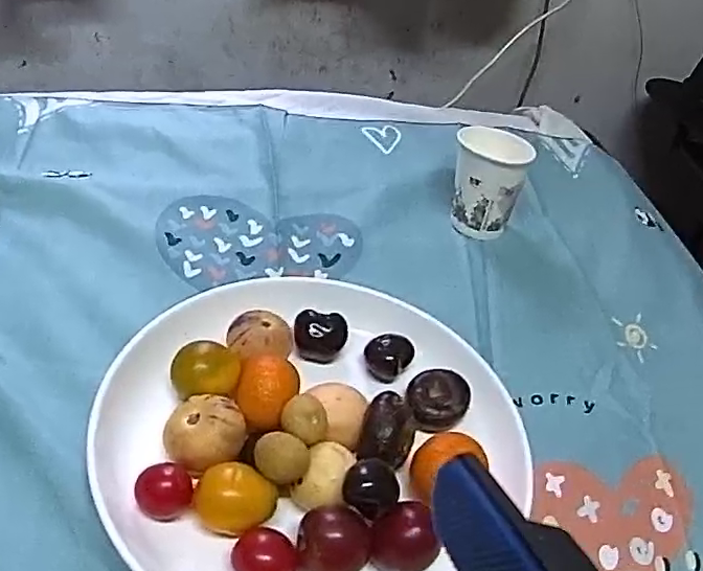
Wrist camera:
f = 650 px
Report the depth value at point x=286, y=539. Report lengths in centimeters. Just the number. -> 30.1
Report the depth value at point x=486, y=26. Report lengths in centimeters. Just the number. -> 117.0
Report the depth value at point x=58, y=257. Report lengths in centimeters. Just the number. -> 44.6
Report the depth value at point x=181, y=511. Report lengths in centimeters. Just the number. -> 31.1
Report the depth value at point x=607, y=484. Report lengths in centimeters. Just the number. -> 40.0
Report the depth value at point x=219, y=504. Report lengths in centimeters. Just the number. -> 30.2
